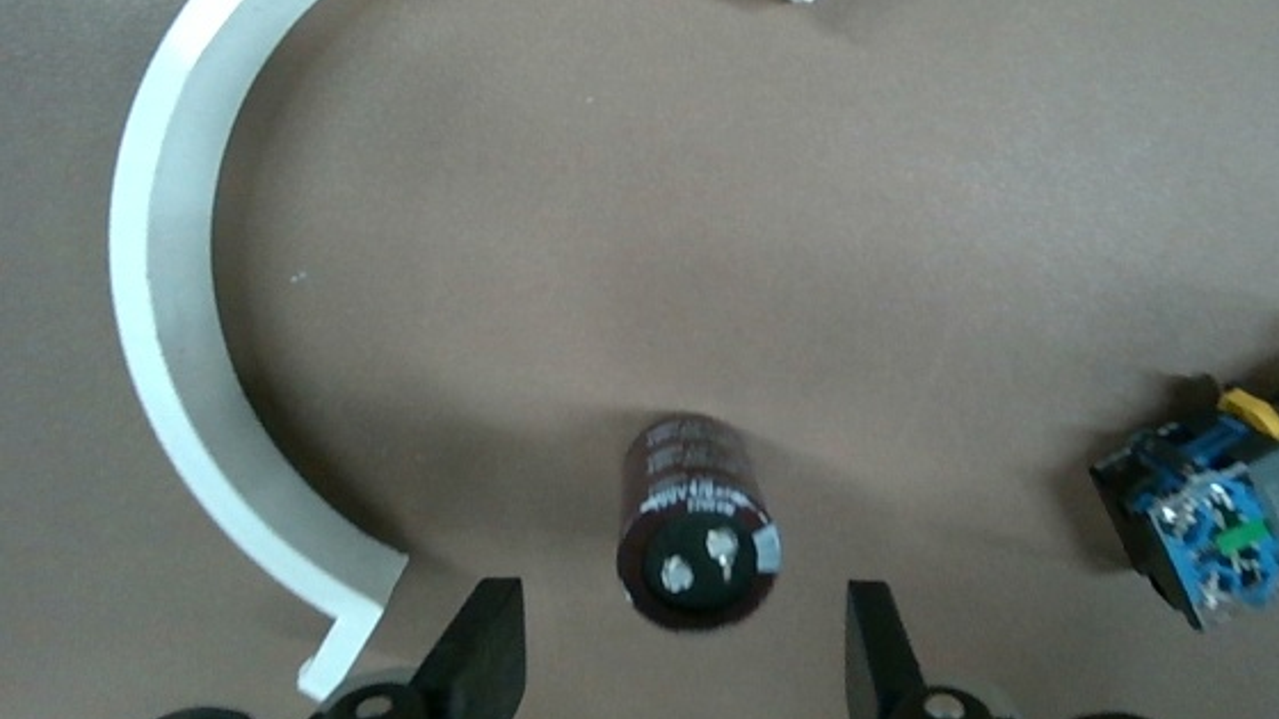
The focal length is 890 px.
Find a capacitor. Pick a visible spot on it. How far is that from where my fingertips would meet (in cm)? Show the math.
Where the fingertips would meet: pixel (682, 654), depth ≈ 16.4 cm
Capacitor: pixel (697, 537), depth ≈ 15.4 cm
Ahead = object depth - fingertip depth = 15.4 - 16.4 = -1.0 cm
Right of the fingertips ≈ 0.3 cm
Down from the fingertips ≈ -2.4 cm
Straight-line distance = √(ahead² + right² + down²) = √((-1.0)² + 0.3² + (-2.4)²) = 2.6 cm
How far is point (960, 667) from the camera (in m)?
0.219
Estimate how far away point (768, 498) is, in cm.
20.5
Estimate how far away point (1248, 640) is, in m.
0.228
